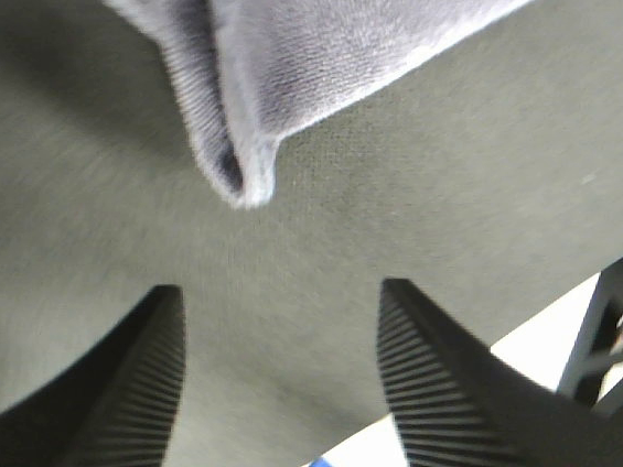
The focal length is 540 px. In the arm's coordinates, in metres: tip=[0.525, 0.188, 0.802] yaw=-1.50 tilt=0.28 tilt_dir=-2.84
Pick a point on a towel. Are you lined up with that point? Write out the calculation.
Towel: at (277, 32)
Spot straight below the gripper: (261, 156)
Gap right in the picture: about 0.005 m
Gap up in the picture: about 0.039 m
Picture right, in the arm's axes = (cos(yaw), sin(yaw)) = (cos(-1.50), sin(-1.50)) = (0.071, -0.997)
Picture up, in the arm's axes = (-sin(yaw), cos(yaw)) = (0.997, 0.071)
Move = gap right * picture right + gap up * picture up = 0.005 * (0.071, -0.997) + 0.039 * (0.997, 0.071) = (0.039, -0.002) m
Target = tip + move = (0.525, 0.188) + (0.039, -0.002) = (0.564, 0.186) m
Length of the move = sqrt(0.039^2 + (-0.002)^2) = 0.039 m
Lined up (within 0.02 m)? 0.039 >= 0.02, so no
